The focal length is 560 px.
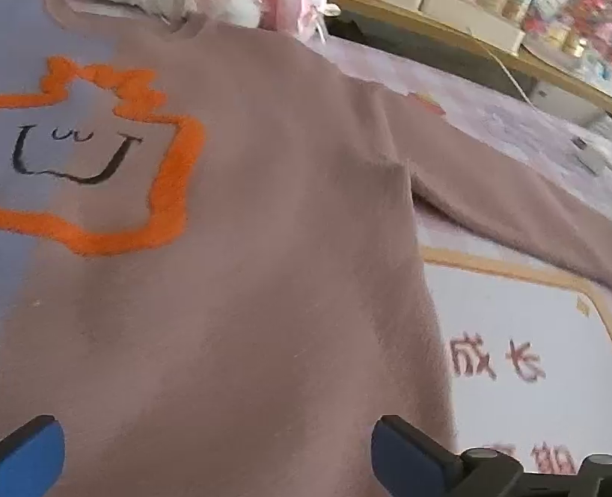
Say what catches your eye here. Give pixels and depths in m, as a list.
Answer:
- sweater (99,271): 0.213 m
- pink sleeve (533,196): 0.400 m
- pink bed sheet (600,346): 0.310 m

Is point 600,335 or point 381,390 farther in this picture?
point 600,335

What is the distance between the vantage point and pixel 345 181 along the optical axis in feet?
1.049

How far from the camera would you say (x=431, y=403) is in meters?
0.221

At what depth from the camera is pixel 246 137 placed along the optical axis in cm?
32.0

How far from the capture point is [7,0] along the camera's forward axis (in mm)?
370

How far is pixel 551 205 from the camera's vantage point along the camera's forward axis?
40.3 centimetres

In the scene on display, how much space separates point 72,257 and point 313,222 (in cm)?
12.0

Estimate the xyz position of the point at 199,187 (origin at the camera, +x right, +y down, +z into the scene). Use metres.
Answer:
(-0.052, -0.031, 0.272)

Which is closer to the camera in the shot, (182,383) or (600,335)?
(182,383)

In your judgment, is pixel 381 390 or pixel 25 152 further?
pixel 25 152

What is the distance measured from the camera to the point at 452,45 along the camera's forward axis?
634 mm

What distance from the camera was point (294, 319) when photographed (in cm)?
23.0

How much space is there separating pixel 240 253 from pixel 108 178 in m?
0.076

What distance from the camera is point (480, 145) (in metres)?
0.438

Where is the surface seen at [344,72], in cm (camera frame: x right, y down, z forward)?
(3.7, -15.4, 47.1)

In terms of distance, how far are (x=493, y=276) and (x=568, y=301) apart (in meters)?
0.062

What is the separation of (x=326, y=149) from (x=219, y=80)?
3.59 inches
